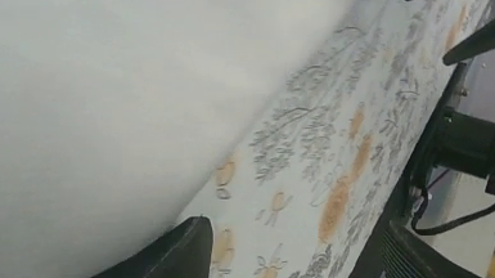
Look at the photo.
**Could you tell me how far to the left or right the white cloth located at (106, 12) is from the fingers, in inches?**
Estimate: 1.5 inches to the left.

**Along the gripper's axis, how far is the white cloth ahead of the jaws, in inches?**
Looks like 0.4 inches.

